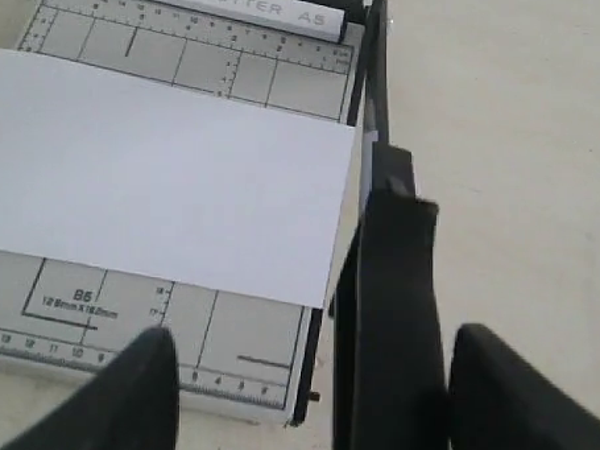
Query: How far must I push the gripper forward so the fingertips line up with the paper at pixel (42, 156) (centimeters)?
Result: 20.4 centimeters.
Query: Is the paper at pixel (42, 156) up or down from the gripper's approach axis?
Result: Down.
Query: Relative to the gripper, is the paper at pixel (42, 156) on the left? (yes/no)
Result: Yes.
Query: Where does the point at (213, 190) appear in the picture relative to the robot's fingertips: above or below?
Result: Above.
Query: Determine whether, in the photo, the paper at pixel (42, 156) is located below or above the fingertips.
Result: Above.
